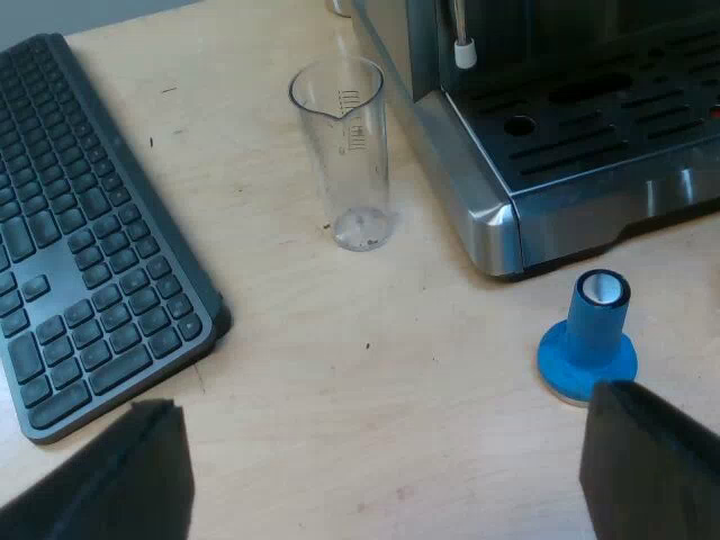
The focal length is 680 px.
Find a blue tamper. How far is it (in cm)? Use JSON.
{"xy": [587, 338], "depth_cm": 33.3}
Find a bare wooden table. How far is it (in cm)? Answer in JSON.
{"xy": [336, 383], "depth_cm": 38.6}
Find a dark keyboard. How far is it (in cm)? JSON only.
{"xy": [91, 224], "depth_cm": 47.3}
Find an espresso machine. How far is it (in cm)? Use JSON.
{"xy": [585, 146], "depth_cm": 40.2}
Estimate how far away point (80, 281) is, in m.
0.443
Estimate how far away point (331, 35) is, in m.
0.622
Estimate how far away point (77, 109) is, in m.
0.560
